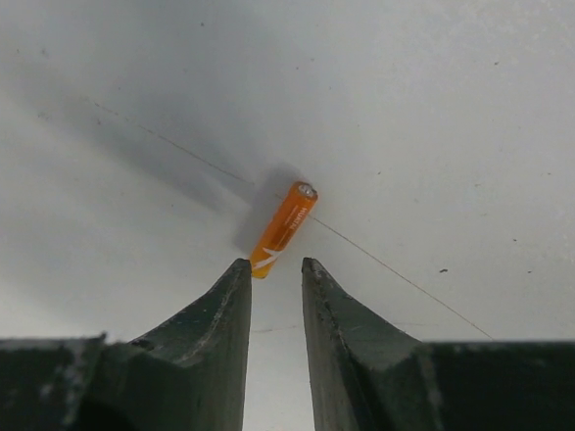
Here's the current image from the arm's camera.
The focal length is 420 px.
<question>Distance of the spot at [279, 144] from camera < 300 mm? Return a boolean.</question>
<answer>true</answer>
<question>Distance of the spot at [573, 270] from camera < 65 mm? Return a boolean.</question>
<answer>false</answer>
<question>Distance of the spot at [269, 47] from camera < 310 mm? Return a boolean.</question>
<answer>true</answer>
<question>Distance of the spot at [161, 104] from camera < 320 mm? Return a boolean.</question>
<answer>true</answer>
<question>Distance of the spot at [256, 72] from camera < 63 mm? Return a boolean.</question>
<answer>false</answer>
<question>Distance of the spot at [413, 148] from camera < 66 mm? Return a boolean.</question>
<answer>false</answer>
